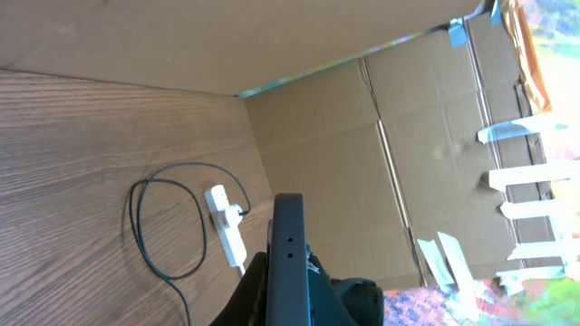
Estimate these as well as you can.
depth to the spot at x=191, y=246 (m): 0.631
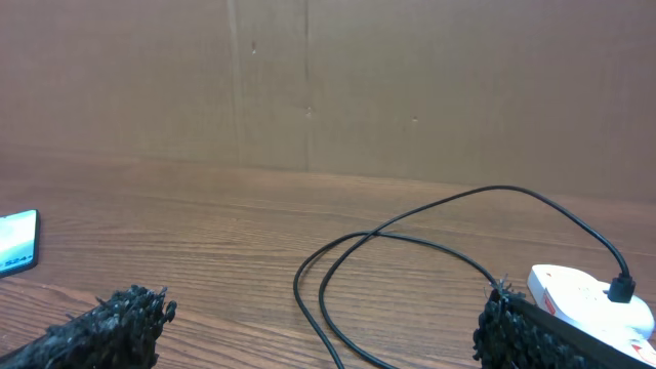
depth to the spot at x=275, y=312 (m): 0.337
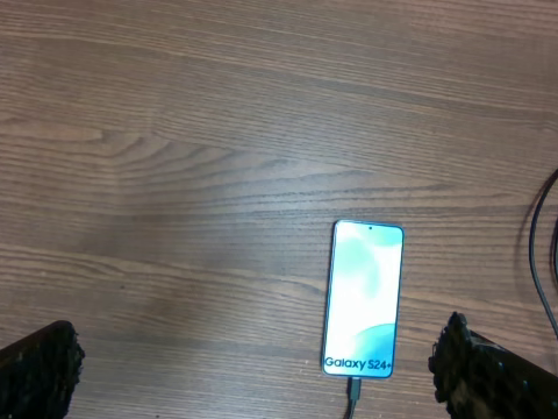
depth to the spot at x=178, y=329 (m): 0.370
